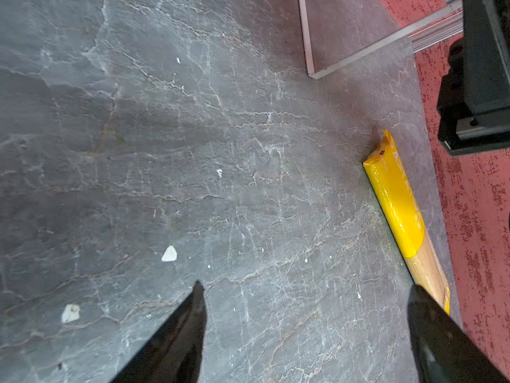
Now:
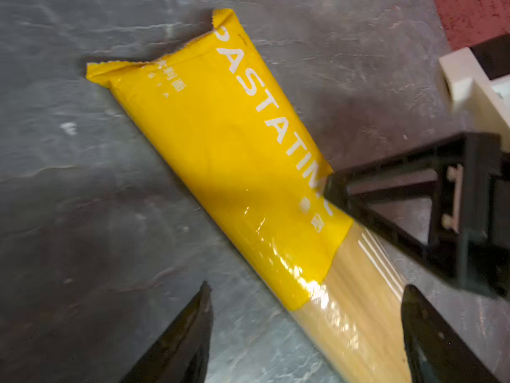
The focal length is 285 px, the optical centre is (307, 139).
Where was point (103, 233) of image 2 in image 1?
[226, 242]
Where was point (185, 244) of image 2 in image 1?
[261, 260]
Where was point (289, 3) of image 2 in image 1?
[333, 103]
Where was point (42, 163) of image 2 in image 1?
[206, 192]
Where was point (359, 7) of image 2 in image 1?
[374, 110]
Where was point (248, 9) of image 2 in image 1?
[310, 106]
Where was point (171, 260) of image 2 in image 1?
[254, 269]
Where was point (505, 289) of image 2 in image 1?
moved
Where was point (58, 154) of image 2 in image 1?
[213, 188]
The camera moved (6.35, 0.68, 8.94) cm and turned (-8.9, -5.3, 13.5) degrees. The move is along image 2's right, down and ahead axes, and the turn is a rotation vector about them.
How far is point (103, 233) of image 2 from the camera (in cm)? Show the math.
In image 1: (226, 242)
Lens distortion: small, but non-square pixels can throw off triangulation
Estimated depth ≈ 12.2 cm
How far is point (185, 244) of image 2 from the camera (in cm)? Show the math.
In image 1: (261, 260)
Lens distortion: small, but non-square pixels can throw off triangulation
Estimated depth ≈ 14.2 cm
